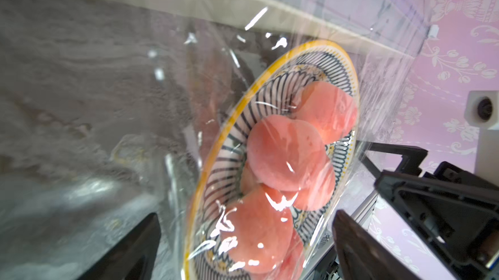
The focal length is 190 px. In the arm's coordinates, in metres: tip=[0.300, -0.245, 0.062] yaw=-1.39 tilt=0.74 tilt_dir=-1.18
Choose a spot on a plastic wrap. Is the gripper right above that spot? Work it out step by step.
Plastic wrap: pixel (184, 63)
Spot straight below the gripper: (209, 182)
Offset right in the picture ≈ -0.004 m
Offset up in the picture ≈ 0.069 m
Picture right, in the arm's axes = (cos(yaw), sin(yaw)) = (cos(-1.39), sin(-1.39)) = (0.180, -0.984)
Picture up, in the arm's axes = (-sin(yaw), cos(yaw)) = (0.984, 0.180)
Move = offset right · picture right + offset up · picture up = -0.004 · (0.180, -0.984) + 0.069 · (0.984, 0.180) = (0.067, 0.016) m
Target = tip + move = (0.300, -0.245) + (0.067, 0.016) = (0.367, -0.229) m
Length of the move = √(0.067² + 0.016²) = 0.069 m
Lined up (within 0.02 m)? 0.069 ≥ 0.02, so no
